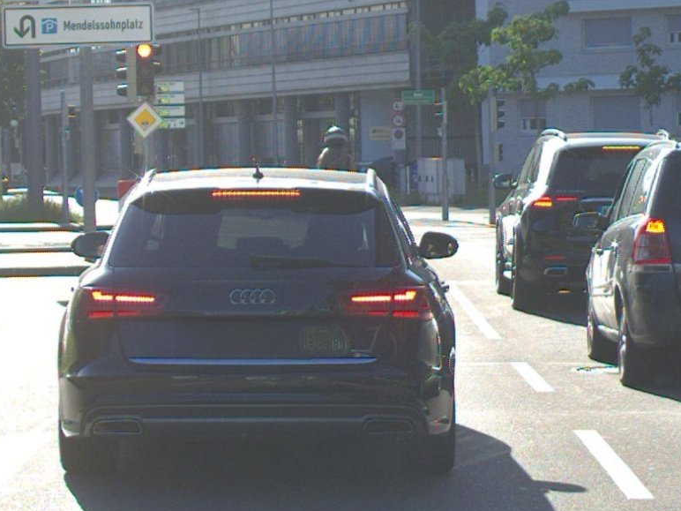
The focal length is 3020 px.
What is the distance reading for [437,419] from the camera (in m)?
13.1

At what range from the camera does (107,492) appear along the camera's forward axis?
13.3m

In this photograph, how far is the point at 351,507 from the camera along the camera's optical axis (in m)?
12.9

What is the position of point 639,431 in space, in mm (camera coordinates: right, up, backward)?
(1559, -911, -15785)

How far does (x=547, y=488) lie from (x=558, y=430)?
100 inches

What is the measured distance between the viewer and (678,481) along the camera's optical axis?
13783 millimetres

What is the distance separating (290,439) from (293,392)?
1.39 feet

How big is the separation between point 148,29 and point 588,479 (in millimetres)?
26468

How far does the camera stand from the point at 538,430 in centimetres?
1613

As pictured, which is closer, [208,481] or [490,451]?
[208,481]

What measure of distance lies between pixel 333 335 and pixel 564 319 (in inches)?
538

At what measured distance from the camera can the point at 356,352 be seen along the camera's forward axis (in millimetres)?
13114

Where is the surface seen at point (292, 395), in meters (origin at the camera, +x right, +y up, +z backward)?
(-0.20, -0.59, -12.80)

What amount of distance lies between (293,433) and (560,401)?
16.5 feet

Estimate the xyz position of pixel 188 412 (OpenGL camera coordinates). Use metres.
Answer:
(-0.66, -0.67, -13.06)

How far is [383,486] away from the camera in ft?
44.6

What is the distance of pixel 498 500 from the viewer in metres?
13.1

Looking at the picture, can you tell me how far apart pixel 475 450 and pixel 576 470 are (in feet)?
2.02

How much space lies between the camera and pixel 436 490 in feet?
43.8
